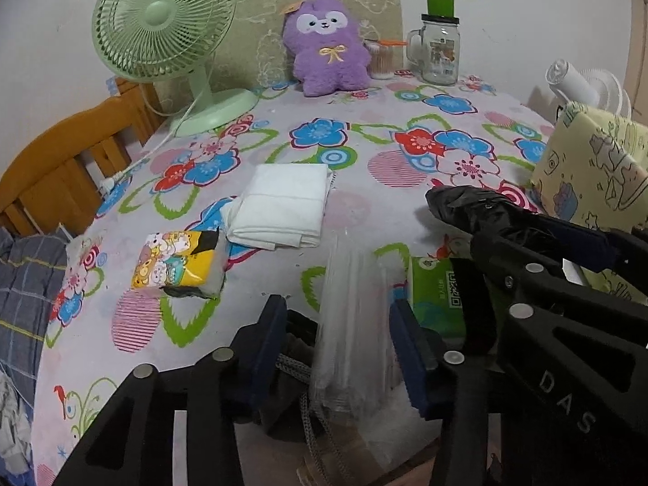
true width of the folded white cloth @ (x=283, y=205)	3.1 in
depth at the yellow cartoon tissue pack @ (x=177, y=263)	6.7 in
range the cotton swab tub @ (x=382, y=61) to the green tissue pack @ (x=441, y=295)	19.3 in
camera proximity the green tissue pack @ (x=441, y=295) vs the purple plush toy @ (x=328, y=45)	the green tissue pack
